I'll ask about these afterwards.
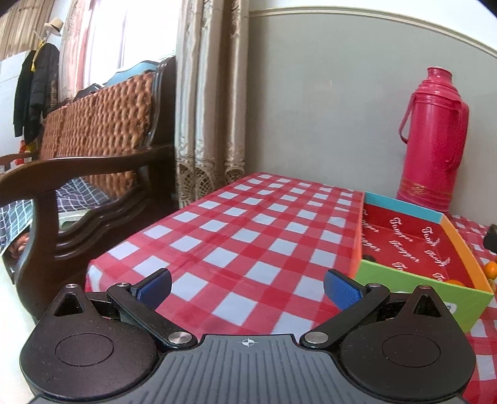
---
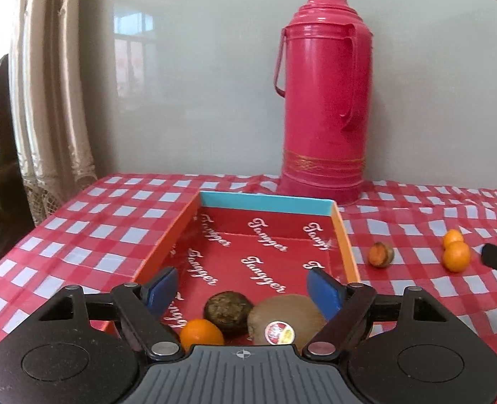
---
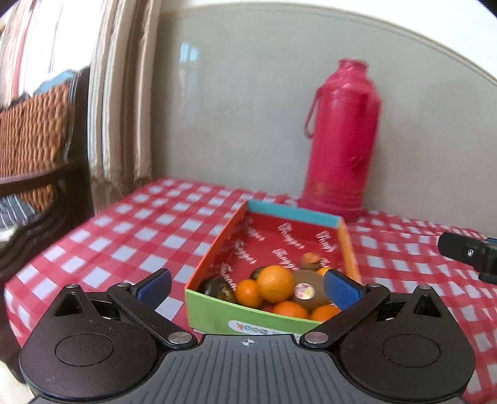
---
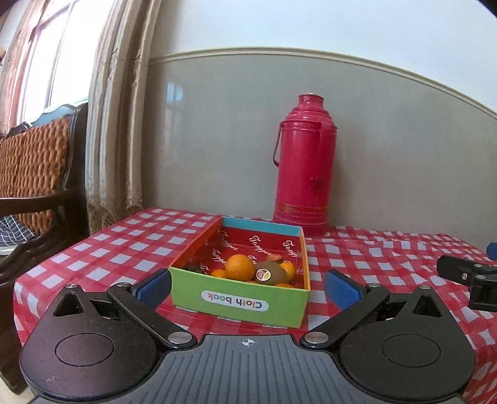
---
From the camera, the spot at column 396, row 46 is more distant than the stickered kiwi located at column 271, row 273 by twenty-two centimetres.
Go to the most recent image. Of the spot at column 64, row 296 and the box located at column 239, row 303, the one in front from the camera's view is the spot at column 64, row 296.
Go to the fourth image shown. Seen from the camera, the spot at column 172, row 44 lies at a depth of sixty-four centimetres.
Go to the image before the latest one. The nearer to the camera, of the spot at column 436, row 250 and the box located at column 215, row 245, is the box located at column 215, row 245.
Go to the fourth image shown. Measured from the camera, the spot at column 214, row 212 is seventy-four centimetres away.
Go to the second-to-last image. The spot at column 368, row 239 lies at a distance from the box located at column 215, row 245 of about thirty-one centimetres.
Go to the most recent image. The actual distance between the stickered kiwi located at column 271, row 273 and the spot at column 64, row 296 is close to twenty-six centimetres.
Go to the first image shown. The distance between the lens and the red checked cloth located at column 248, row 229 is thirty-four centimetres.
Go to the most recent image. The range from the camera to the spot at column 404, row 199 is sixty-three centimetres.
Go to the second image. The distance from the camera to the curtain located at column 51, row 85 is forty-three centimetres.
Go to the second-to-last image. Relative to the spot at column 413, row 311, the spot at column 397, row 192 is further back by forty-nine centimetres.
